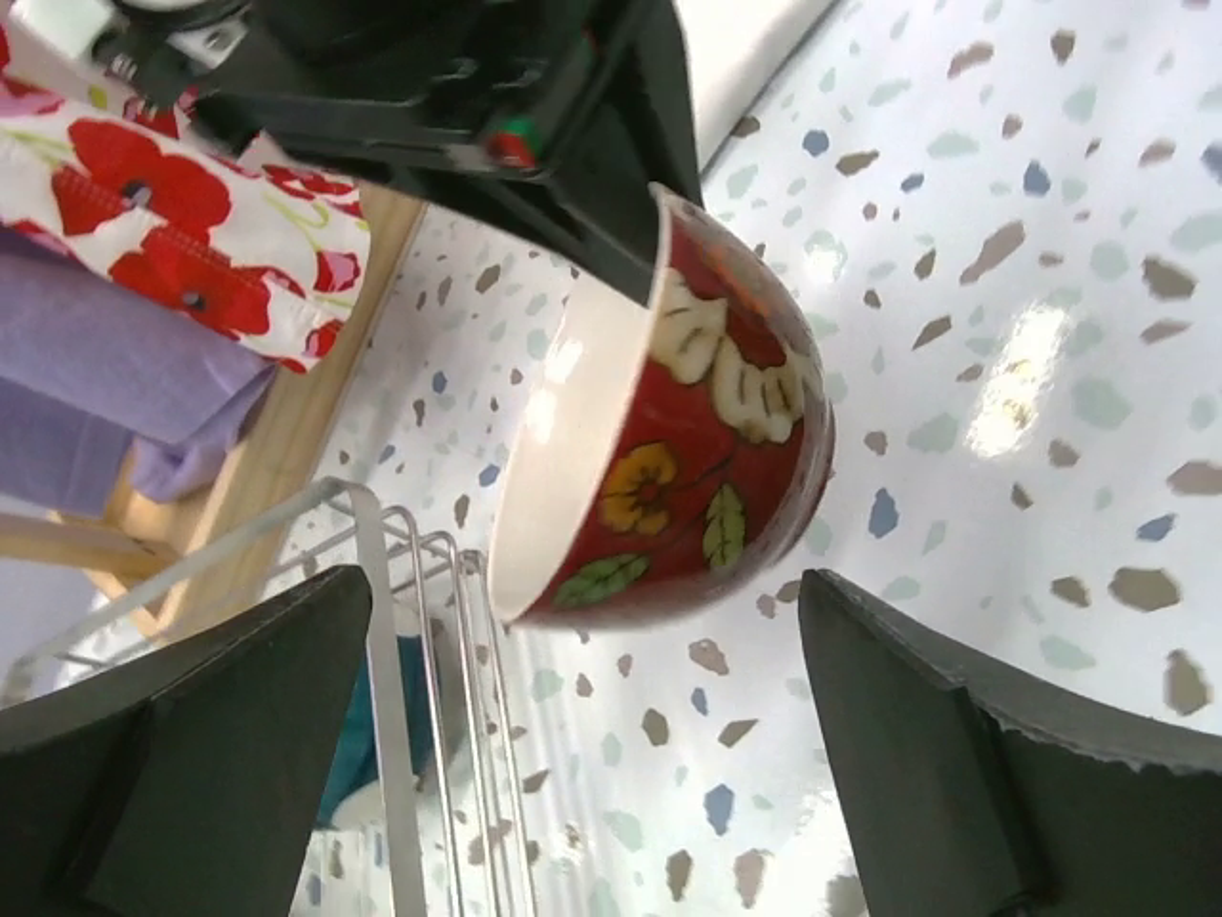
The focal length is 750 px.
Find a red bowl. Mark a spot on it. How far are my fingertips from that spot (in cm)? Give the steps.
Where the fingertips would meet: at (581, 587), depth ≈ 14.8 cm
Red bowl: at (669, 472), depth ≈ 14.0 cm
Forward = object depth − fingertip depth = 14.0 − 14.8 = -0.8 cm
Right of the fingertips ≈ 1.7 cm
Down from the fingertips ≈ -2.3 cm
Total distance = √(forward² + right² + down²) = √((-0.8)² + 1.7² + (-2.3)²) = 3.0 cm
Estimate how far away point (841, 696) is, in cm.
12.2
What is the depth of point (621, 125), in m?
0.16
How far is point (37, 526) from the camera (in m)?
0.48
